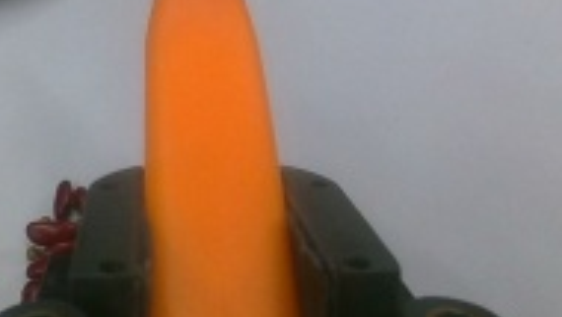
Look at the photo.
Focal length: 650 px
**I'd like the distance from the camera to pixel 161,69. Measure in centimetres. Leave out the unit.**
11.7

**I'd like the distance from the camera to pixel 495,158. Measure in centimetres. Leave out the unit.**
24.6

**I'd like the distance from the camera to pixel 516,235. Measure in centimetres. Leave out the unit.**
22.5

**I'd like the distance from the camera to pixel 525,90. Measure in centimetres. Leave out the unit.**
27.0

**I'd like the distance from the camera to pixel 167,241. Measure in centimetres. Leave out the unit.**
9.0

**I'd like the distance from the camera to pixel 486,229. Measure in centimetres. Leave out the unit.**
22.5

